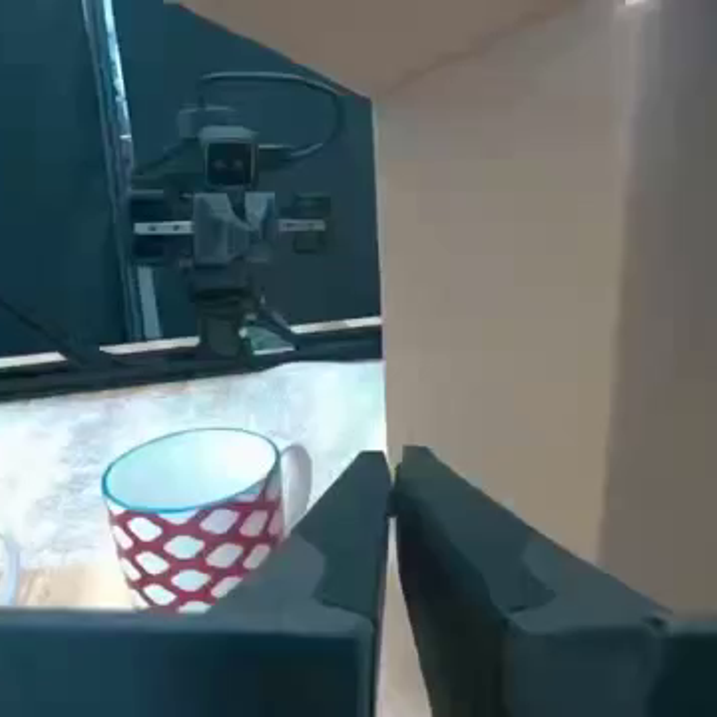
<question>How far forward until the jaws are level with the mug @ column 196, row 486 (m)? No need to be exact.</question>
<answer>0.20 meters.</answer>
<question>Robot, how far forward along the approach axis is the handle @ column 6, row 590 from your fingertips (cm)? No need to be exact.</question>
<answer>22 centimeters.</answer>
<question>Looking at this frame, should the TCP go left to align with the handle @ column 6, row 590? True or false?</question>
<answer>True.</answer>
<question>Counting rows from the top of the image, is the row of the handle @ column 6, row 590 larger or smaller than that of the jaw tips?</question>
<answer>Larger.</answer>
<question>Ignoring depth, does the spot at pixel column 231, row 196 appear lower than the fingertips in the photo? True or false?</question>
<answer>False.</answer>
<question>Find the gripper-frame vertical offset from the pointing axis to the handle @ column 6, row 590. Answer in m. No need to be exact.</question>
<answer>Down: 0.21 meters.</answer>
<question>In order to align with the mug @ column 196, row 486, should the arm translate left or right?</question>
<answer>Left.</answer>
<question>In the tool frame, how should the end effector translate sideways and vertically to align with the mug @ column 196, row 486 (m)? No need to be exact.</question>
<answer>Left: 0.08 meters, down: 0.12 meters.</answer>
